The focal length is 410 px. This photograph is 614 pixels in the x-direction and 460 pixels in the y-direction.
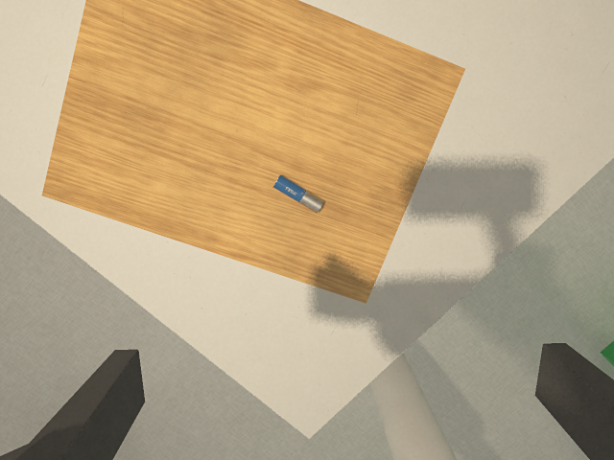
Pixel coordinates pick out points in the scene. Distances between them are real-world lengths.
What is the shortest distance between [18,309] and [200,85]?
56.09 inches

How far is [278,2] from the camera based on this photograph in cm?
37.2

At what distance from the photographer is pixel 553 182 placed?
0.419 meters

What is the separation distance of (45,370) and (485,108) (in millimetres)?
1663

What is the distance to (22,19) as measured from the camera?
0.369 meters

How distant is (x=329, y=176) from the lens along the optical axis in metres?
0.410

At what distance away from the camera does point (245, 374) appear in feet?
1.501

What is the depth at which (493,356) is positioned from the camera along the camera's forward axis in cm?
152.5

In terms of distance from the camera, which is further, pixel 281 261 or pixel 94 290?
pixel 94 290

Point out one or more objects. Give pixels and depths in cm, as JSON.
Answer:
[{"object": "battery", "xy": [298, 194], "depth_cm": 39.8}]

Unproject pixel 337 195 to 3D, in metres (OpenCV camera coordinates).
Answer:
(0.030, -0.034, 0.415)

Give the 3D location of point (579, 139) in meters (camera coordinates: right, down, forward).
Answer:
(0.270, -0.090, 0.410)

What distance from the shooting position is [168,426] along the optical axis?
154.8 cm

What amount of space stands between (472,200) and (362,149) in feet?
0.411

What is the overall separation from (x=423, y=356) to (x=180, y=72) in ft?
4.573

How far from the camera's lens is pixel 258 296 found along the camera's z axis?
0.437 metres

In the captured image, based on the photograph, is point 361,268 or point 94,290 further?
point 94,290

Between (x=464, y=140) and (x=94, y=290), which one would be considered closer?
(x=464, y=140)
